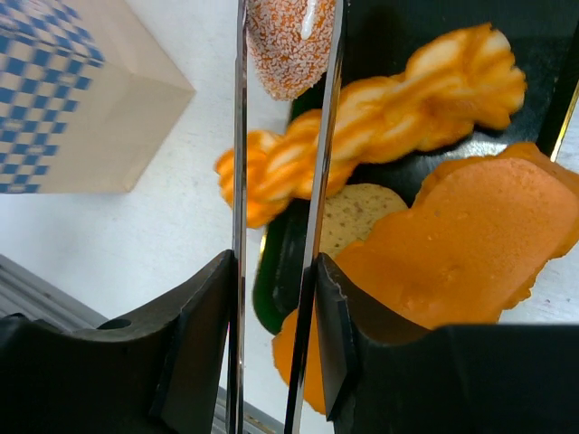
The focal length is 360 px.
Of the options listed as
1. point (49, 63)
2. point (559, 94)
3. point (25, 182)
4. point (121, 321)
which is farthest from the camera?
point (25, 182)

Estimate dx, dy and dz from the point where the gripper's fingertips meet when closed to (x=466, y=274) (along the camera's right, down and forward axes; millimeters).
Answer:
(104, 12, 46)

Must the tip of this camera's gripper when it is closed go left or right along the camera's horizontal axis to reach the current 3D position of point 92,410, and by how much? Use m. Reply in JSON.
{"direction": "left", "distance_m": 0.020}

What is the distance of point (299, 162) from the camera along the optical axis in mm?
255

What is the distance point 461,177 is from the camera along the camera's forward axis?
0.632 feet

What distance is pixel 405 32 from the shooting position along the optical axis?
25.6 cm

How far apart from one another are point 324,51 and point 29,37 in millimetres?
201

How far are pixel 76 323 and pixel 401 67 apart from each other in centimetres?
52.7

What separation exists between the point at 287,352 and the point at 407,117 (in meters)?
0.179

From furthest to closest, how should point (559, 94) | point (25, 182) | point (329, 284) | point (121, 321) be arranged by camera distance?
1. point (25, 182)
2. point (559, 94)
3. point (329, 284)
4. point (121, 321)

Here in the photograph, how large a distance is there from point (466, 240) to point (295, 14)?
0.144 meters

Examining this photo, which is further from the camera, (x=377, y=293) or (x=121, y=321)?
(x=377, y=293)

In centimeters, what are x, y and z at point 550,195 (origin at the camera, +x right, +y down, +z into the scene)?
(13.0, -1.3, 17.5)

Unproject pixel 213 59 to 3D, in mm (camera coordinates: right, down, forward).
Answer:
(-74, -160, 345)

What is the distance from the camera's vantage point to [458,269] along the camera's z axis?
0.647 feet

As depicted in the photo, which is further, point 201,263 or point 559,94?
point 201,263

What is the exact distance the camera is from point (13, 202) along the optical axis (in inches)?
22.32

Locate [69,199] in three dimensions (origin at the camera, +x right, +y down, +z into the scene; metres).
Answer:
(-0.306, -0.032, 0.487)

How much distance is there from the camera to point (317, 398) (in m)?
0.243

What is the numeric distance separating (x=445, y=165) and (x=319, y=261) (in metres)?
0.120

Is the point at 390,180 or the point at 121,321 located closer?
the point at 121,321

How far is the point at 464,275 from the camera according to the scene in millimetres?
196

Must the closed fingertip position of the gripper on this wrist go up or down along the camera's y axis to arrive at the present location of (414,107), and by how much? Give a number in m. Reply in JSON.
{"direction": "up", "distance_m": 0.089}

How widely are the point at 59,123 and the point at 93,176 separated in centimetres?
8.7

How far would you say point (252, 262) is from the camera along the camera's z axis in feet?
1.119

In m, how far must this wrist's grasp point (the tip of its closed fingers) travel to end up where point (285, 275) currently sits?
0.174

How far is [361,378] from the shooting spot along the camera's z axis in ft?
0.170
